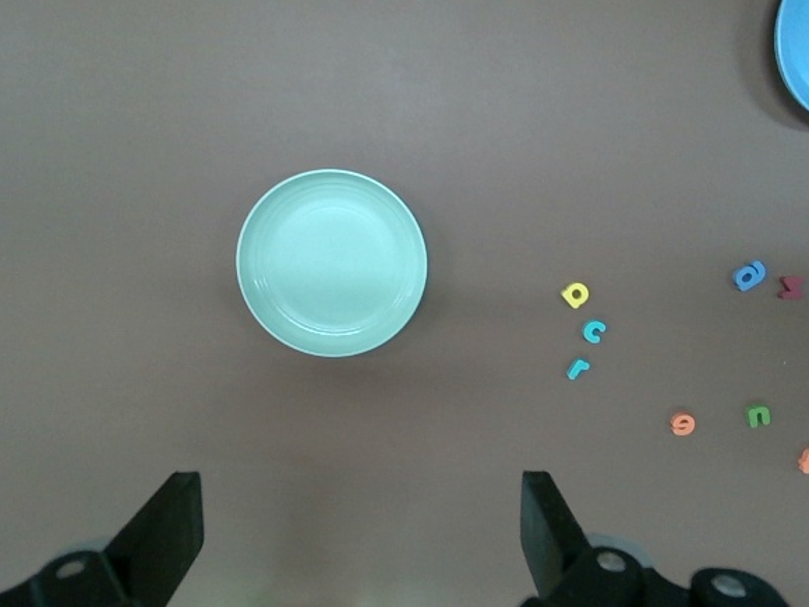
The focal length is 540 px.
I'd like to know the width of the green plate at column 332, row 254. [cm] Answer in JSON.
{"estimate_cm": 19.6}
